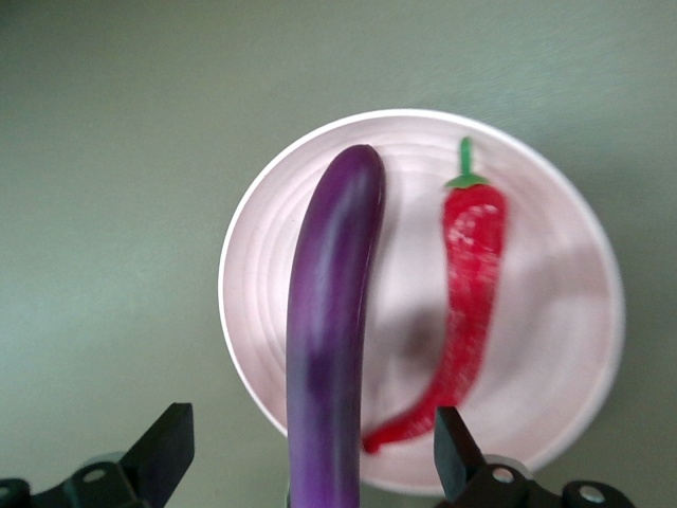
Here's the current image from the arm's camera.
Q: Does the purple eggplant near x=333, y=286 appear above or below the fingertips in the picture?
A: above
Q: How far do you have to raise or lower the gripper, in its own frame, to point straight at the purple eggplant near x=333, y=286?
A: up 4.7 cm
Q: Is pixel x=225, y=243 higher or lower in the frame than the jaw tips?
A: higher
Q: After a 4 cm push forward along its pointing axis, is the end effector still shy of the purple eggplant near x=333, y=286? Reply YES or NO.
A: NO
